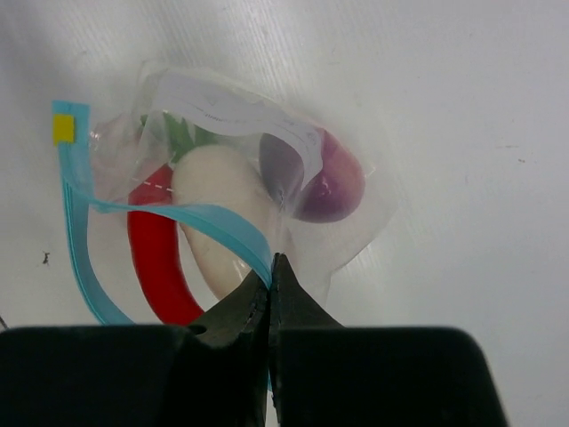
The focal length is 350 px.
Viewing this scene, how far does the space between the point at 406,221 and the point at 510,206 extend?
0.311 feet

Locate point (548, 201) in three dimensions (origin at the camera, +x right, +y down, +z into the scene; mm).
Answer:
(236, -13, 313)

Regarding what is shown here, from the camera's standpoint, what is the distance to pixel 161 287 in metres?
0.187

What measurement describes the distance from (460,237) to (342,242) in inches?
4.36

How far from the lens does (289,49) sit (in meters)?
0.281

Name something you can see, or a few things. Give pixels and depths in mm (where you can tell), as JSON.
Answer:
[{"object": "light-blue zipper", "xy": [76, 231]}, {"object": "red chili", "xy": [156, 259], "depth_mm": 191}, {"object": "white radish", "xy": [220, 178]}, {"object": "purple onion", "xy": [332, 182], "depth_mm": 291}]

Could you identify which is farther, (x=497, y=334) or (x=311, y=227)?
(x=497, y=334)

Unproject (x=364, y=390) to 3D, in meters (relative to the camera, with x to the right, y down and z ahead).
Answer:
(0.007, 0.015, 0.030)

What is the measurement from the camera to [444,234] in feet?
1.056

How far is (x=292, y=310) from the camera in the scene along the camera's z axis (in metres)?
0.085

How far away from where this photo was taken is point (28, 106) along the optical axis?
11.41 inches

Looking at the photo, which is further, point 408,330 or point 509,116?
point 509,116

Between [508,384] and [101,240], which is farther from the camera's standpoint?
[508,384]

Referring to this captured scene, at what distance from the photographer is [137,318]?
1.112ft

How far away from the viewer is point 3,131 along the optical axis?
0.966ft

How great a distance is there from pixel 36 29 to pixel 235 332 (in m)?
0.327

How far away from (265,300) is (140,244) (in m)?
0.122

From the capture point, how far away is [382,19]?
10.86 inches
